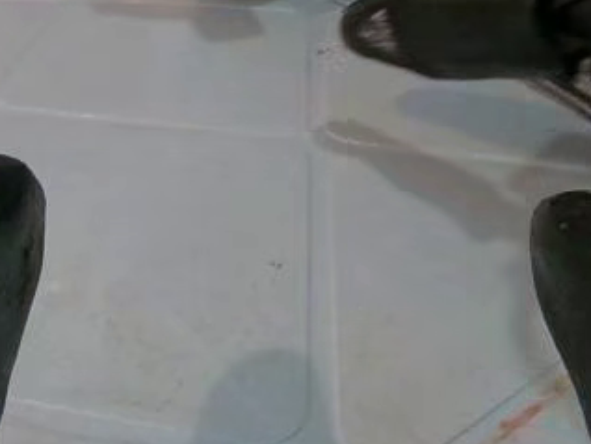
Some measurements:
Query: Could you estimate how far pixel (590,15) is from the camera in inches?
Result: 6.2 in.
Query: Is the separation between pixel (394,147) and the camera under 3.5 in?
Result: No.
Query: In this picture, how far from the camera is pixel (105,52) in inches?
Result: 10.7 in.
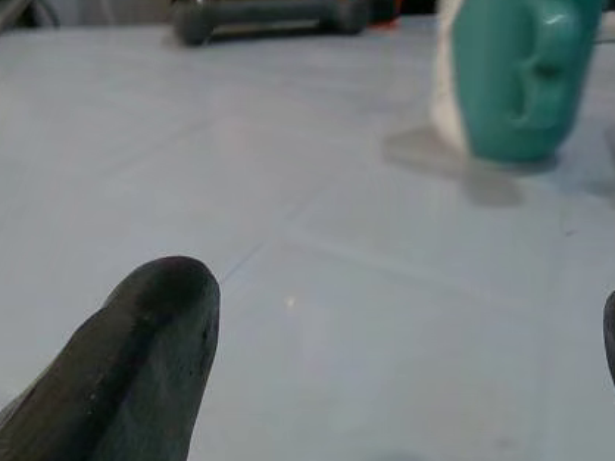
Query: Could you estimate how far pixel (433,373) is from the camera in inches?
Result: 6.5 in.
Query: Is the separation between pixel (389,18) and the camera under 10 in?
Result: No.
Query: In this picture, how far from the camera is pixel (149,455) in inches?
Result: 2.9 in.
